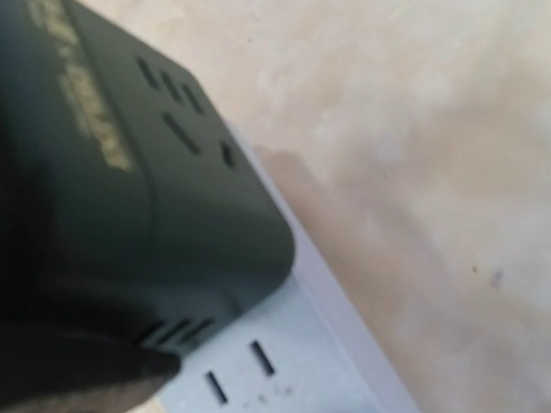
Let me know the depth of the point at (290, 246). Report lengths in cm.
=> About 9.5 centimetres
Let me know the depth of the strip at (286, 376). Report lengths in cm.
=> About 9.7 centimetres
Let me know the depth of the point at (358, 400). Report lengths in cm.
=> About 9.1 centimetres
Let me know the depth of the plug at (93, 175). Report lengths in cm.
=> About 5.8 centimetres
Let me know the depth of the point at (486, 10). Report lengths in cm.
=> About 12.3 centimetres
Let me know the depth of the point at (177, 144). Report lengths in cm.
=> About 8.4 centimetres
